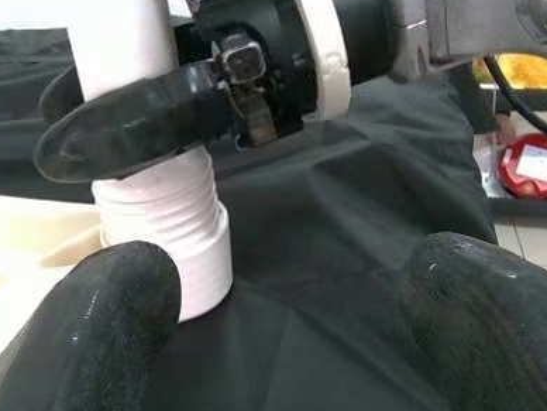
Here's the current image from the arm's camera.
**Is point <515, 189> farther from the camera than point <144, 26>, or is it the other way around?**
Point <515, 189>

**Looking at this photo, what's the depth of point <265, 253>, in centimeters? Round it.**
Approx. 31 cm

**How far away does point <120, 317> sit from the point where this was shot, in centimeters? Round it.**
Approx. 7 cm

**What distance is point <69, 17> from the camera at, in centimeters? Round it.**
Approx. 20 cm

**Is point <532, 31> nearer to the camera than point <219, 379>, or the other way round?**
Point <532, 31>

